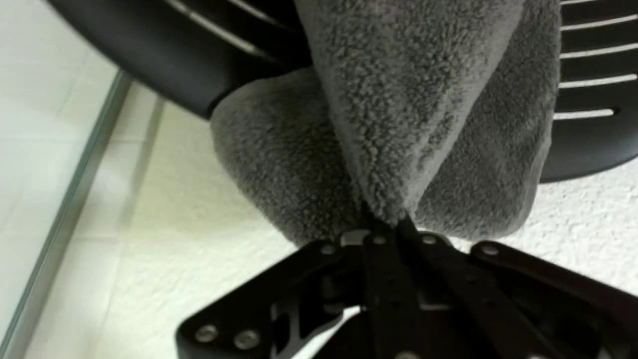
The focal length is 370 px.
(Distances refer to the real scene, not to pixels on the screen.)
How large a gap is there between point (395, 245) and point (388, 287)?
33 millimetres

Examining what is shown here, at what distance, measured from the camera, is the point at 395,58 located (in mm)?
142

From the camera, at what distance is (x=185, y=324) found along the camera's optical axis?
86 millimetres

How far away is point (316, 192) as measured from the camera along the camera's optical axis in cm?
15.7

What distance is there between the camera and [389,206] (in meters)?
0.142

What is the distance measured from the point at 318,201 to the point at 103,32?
12.8 centimetres

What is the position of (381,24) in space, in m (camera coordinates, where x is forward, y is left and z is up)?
(0.140, -0.024, 0.060)

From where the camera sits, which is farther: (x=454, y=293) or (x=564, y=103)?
(x=564, y=103)

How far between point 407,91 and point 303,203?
0.062m

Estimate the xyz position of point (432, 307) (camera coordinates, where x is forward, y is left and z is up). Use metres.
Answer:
(0.097, -0.030, -0.034)

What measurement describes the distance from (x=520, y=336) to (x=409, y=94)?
94mm

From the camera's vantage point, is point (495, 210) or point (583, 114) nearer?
point (495, 210)

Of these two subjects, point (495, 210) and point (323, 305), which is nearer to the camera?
point (323, 305)

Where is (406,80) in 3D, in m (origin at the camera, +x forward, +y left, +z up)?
(0.142, -0.034, 0.039)

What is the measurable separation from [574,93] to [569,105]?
0.037ft

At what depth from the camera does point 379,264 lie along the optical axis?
106 mm

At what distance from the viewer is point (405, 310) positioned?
0.085m

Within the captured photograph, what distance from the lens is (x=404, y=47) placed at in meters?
0.143

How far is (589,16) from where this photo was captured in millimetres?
286

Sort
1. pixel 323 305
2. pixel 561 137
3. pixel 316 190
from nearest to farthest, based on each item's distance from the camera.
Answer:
pixel 323 305 → pixel 316 190 → pixel 561 137

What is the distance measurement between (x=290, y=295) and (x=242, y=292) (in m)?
0.013

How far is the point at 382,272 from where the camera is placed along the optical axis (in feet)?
0.332

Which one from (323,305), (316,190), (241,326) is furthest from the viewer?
(316,190)
